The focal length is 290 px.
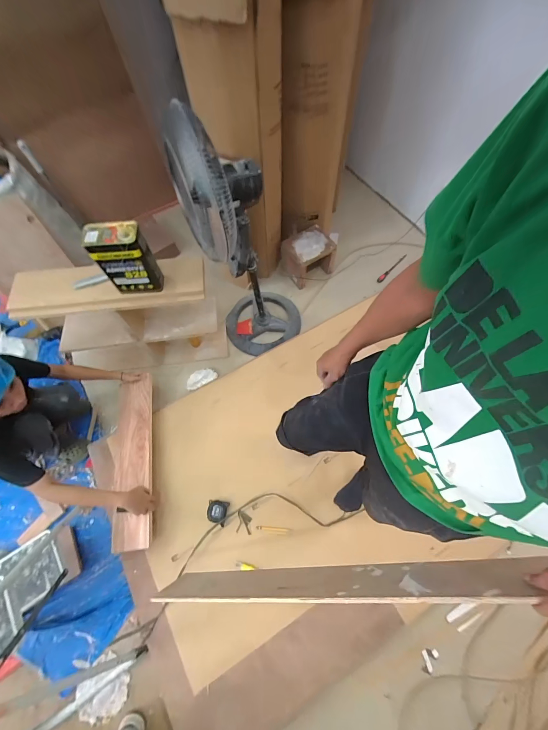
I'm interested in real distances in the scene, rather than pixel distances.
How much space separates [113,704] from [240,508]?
77.0 cm

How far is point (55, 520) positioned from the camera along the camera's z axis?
123.3cm

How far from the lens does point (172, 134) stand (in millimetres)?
712

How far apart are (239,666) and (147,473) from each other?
75.6 cm

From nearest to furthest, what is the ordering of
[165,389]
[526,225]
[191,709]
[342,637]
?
[526,225] → [191,709] → [342,637] → [165,389]

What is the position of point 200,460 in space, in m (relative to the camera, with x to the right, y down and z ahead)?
(-0.327, 0.428, 1.294)

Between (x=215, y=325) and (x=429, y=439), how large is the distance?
1.193 meters

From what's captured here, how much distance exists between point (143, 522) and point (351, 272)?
5.602 ft

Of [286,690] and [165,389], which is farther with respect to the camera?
[165,389]

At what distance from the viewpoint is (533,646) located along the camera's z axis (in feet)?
3.516

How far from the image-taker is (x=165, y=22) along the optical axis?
1.075 meters

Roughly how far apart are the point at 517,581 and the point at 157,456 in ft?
3.929

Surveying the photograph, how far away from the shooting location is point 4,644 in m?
0.748

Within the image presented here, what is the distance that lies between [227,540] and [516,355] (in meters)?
1.246

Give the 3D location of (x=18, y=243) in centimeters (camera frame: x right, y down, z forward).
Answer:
(-117.9, -56.4, 133.5)

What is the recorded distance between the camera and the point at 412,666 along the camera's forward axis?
109.6 cm

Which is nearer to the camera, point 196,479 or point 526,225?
point 526,225

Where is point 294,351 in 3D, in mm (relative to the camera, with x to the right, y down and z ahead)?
(106, -74, 1521)

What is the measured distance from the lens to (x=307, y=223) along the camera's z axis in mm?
1776

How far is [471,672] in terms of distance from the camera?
107.0cm

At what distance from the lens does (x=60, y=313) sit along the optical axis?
107.3cm

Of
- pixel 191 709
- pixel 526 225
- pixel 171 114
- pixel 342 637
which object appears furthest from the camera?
pixel 342 637

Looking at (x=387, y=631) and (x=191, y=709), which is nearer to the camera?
(x=191, y=709)
